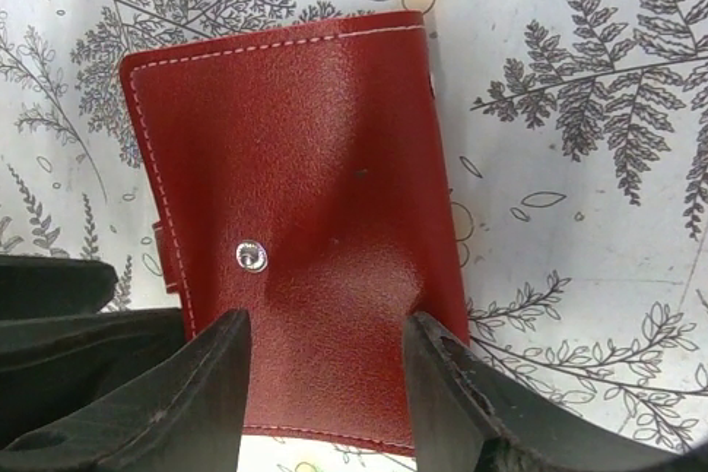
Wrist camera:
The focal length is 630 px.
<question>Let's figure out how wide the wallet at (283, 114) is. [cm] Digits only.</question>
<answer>7.6</answer>
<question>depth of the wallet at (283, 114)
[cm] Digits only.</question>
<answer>14.0</answer>
